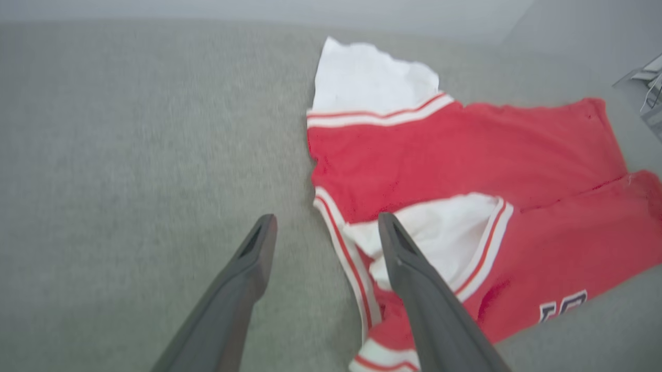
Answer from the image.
Taking the point at column 543, row 356 as the closer one, how much farther is the point at column 549, row 83?
A: 407 mm
B: 192 mm
Answer: B
Which is closer: the point at column 168, row 228, the point at column 197, row 56?
A: the point at column 197, row 56
B: the point at column 168, row 228
Answer: B
Which would the camera see as farther away: the point at column 598, row 342 or the point at column 158, row 171?
A: the point at column 598, row 342
B: the point at column 158, row 171
Answer: A
Give the 3D distance separating the point at column 196, row 105 and the point at column 197, row 56.
A: 98 mm
B: 141 mm
C: 203 mm
D: 68 mm
Answer: D
Please report the distance between the lens and the point at column 196, row 105.
A: 341 mm
B: 214 mm
Answer: B
